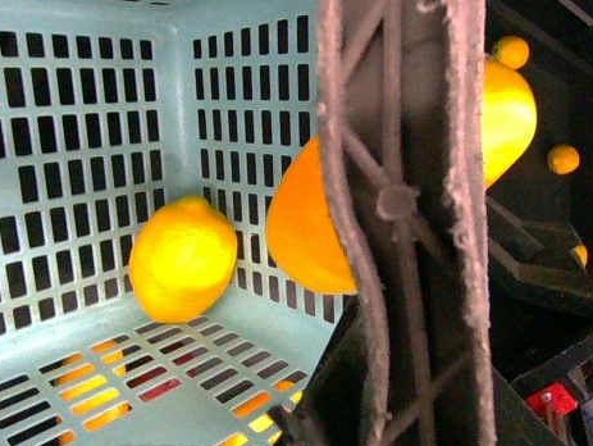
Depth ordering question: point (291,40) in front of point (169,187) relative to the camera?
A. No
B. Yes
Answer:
B. Yes
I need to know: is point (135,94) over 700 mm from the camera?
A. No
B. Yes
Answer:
A. No
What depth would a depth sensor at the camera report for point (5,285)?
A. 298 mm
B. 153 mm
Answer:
A. 298 mm
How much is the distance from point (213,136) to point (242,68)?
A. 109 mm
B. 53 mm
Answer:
B. 53 mm
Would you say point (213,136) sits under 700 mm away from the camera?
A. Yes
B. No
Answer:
A. Yes
